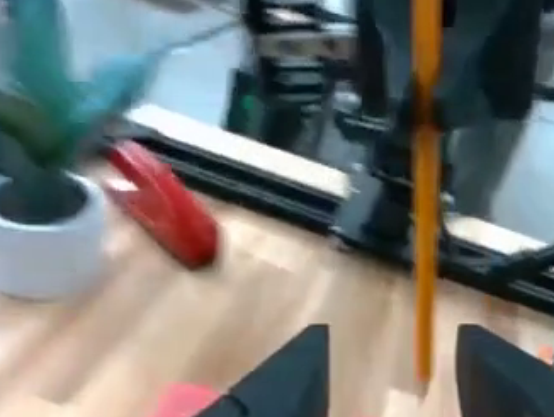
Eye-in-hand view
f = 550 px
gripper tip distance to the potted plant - 38 cm
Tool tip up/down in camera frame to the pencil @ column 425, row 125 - Up
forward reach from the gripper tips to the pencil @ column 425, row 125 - 15 cm
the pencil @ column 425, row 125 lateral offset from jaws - Right: 2 cm
